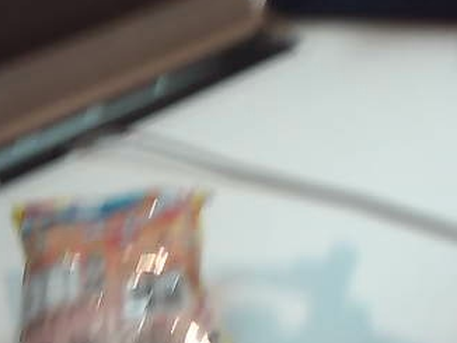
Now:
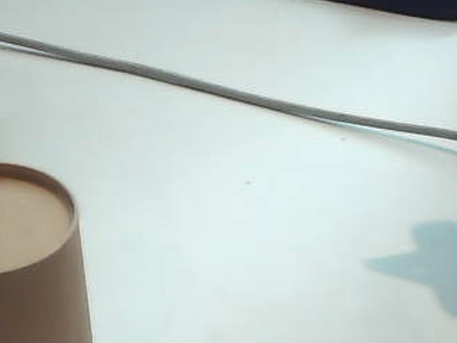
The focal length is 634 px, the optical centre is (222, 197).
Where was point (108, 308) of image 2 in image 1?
out of view
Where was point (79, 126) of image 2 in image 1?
[313, 273]
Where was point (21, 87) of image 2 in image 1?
[264, 226]
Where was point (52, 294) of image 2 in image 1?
out of view
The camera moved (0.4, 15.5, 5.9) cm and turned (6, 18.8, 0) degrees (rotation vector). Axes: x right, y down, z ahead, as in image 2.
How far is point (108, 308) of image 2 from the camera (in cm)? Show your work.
In image 1: out of view, so can't triangulate
Depth: about 29.4 cm
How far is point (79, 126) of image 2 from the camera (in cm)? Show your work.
In image 1: (313, 273)
Lens distortion: small
Corrected for the turn = (313, 273) rotated by (-6, -18.8, 0) degrees = (103, 343)
Parallax in y = 343 - 126 = 217 px
Pixels from centre = 343 - 197 = 146 px
Depth = (focal length * move down - pixels from centre * move ahead) / parallax = (634 * 15.5 - 146 * 5.9) / 217 = (9827 - 861.4) / 217 = 8965.6 / 217 = 41.3 cm
